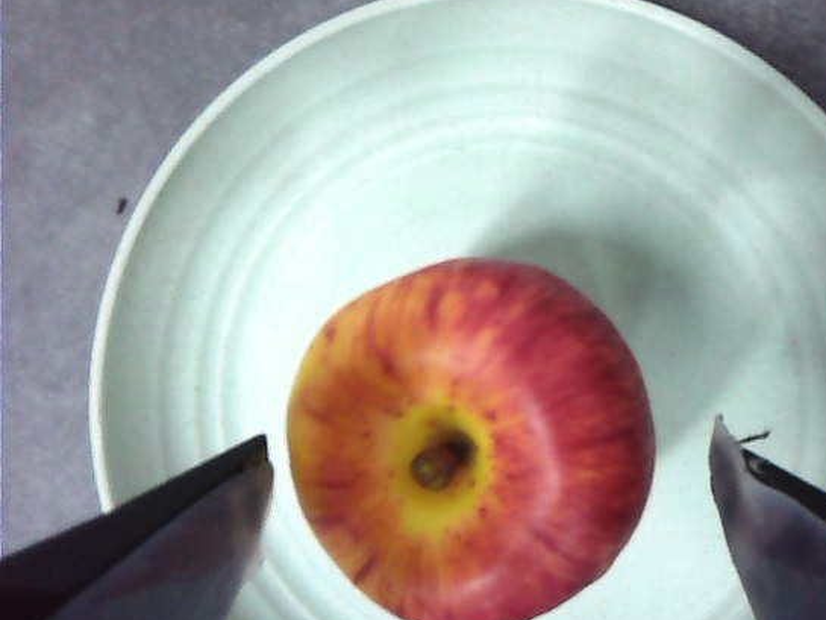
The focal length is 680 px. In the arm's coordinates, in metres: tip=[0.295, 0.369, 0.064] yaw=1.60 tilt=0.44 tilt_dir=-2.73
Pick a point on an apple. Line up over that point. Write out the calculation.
Apple: pixel (470, 446)
Going straight down, the gripper lands at: (496, 454)
Error right in the image ≈ -0.004 m
Error up in the image ≈ 0.002 m
Image right, in the arm's axes = (cos(yaw), sin(yaw)) = (cos(1.60), sin(1.60)) = (-0.029, 1.000)
Image up, in the arm's axes = (-sin(yaw), cos(yaw)) = (-1.000, -0.029)
Move = error right × image right + error up × image up = -0.004 × (-0.029, 1.000) + 0.002 × (-1.000, -0.029) = (-0.002, -0.004) m
Target = tip + move = (0.295, 0.369) + (-0.002, -0.004) = (0.293, 0.365) m
Length of the move = √((-0.002)² + (-0.004)²) = 0.004 m
Lined up before moving (within 0.02 m)? 0.004 < 0.02, so yes
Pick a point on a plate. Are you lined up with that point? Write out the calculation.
Plate: pixel (726, 202)
Going straight down, the gripper lands at: (496, 454)
Error right in the image ≈ 0.051 m
Error up in the image ≈ 0.059 m
Image right, in the arm's axes = (cos(yaw), sin(yaw)) = (cos(1.60), sin(1.60)) = (-0.029, 1.000)
Image up, in the arm's axes = (-sin(yaw), cos(yaw)) = (-1.000, -0.029)
Move = error right × image right + error up × image up = 0.051 × (-0.029, 1.000) + 0.059 × (-1.000, -0.029) = (-0.060, 0.049) m
Target = tip + move = (0.295, 0.369) + (-0.060, 0.049) = (0.235, 0.418) m
Length of the move = √((-0.060)² + 0.049²) = 0.077 m
Lined up (within 0.02 m)? 0.077 ≥ 0.02, so no
